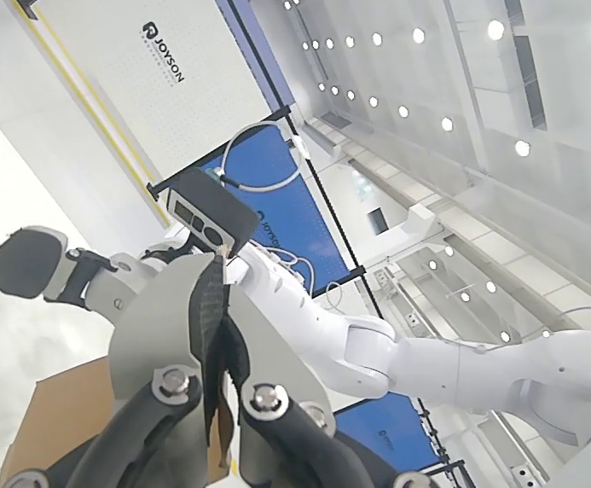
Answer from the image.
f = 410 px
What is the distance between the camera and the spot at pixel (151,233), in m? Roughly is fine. around 2.61 meters
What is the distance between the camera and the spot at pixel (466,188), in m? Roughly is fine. around 6.46 meters
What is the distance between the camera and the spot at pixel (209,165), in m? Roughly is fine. around 2.93 meters
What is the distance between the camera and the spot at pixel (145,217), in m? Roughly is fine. around 2.64 meters
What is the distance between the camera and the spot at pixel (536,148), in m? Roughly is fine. around 5.18 meters
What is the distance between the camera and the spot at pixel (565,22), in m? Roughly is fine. around 4.16 meters
